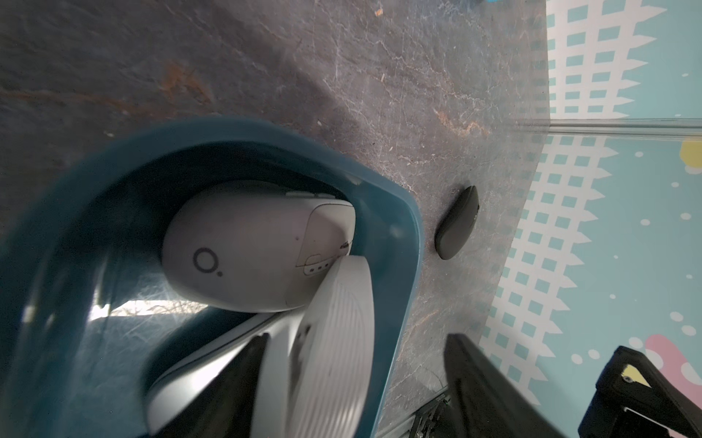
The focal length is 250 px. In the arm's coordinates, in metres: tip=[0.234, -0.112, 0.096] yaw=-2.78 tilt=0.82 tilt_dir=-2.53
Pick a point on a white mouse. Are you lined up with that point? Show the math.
White mouse: pixel (254, 241)
Going straight down, the gripper lands at: (354, 351)
Error right in the picture ≈ -0.014 m
Error up in the picture ≈ 0.034 m
Picture right, in the arm's axes = (cos(yaw), sin(yaw)) = (cos(-2.78), sin(-2.78)) = (-0.935, -0.354)
Picture up, in the arm's axes = (-sin(yaw), cos(yaw)) = (0.354, -0.935)
Move = error right · picture right + error up · picture up = -0.014 · (-0.935, -0.354) + 0.034 · (0.354, -0.935) = (0.025, -0.027) m
Target = tip + move = (0.234, -0.112) + (0.025, -0.027) = (0.259, -0.139) m
Length of the move = √(0.025² + (-0.027)²) = 0.037 m
Lined up (within 0.02 m)? 0.037 ≥ 0.02, so no
